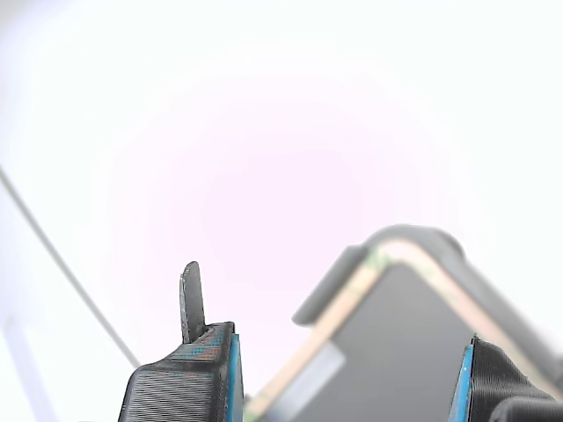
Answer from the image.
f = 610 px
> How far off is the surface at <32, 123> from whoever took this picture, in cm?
56.1 cm
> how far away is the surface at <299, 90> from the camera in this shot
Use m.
0.419 m
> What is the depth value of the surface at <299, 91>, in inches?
16.5 in
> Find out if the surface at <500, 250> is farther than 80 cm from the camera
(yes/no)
no
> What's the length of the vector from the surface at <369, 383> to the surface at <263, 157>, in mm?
180 mm
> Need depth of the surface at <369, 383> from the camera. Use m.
0.343 m
